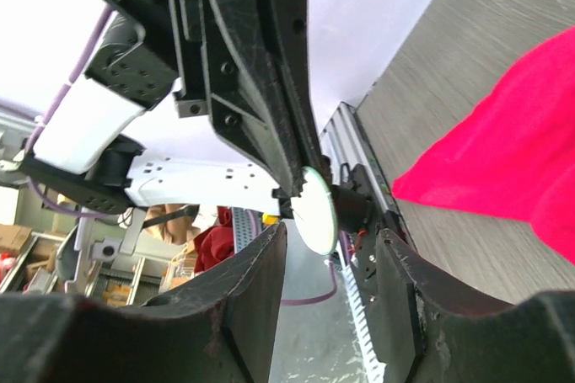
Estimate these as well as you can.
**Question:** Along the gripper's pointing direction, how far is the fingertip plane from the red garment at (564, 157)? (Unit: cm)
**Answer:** approximately 13.8 centimeters

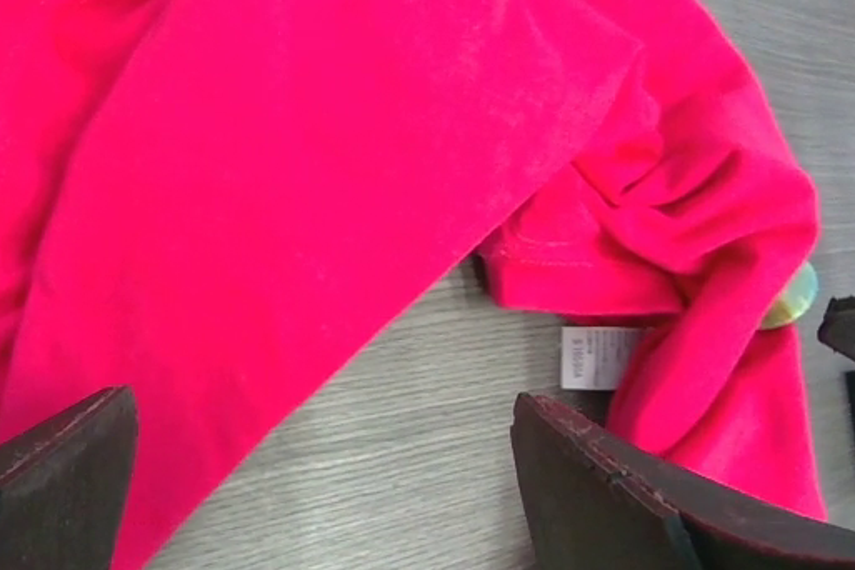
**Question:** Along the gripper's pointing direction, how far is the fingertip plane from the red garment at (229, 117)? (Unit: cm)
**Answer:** approximately 7.6 centimeters

